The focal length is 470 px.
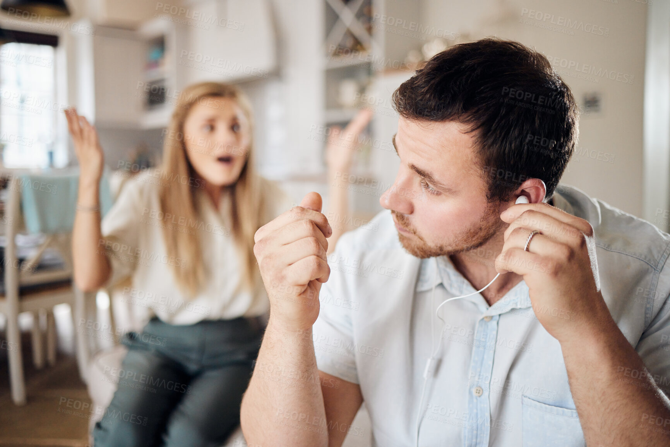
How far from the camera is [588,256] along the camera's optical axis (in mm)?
706

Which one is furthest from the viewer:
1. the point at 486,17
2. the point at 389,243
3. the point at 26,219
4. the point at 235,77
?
the point at 235,77

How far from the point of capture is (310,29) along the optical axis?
372cm

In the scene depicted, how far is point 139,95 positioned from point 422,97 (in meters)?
4.65

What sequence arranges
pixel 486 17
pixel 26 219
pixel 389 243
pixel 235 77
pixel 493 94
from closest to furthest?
1. pixel 493 94
2. pixel 389 243
3. pixel 26 219
4. pixel 486 17
5. pixel 235 77

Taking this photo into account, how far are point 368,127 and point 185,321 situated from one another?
2.37 m

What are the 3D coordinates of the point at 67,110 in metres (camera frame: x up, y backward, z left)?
(0.34, -1.42, 0.81)

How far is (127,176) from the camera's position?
3.98 m

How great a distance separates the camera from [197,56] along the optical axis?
4.44 metres

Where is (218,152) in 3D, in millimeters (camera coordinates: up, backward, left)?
(242, -1590, 396)

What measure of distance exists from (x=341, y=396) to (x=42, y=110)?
198 inches

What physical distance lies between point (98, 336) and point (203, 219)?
187 cm

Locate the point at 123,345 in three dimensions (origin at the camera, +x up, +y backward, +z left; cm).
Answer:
(-41, -158, 71)

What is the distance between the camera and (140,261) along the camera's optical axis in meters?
1.58

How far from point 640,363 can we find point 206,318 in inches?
45.7

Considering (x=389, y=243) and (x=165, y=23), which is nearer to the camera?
(x=389, y=243)

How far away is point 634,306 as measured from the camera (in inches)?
33.7

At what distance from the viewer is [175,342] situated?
144 cm

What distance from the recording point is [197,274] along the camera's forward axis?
1.54 m

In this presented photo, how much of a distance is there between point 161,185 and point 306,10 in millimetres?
2664

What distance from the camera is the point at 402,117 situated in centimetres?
94

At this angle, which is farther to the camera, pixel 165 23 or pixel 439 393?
pixel 165 23
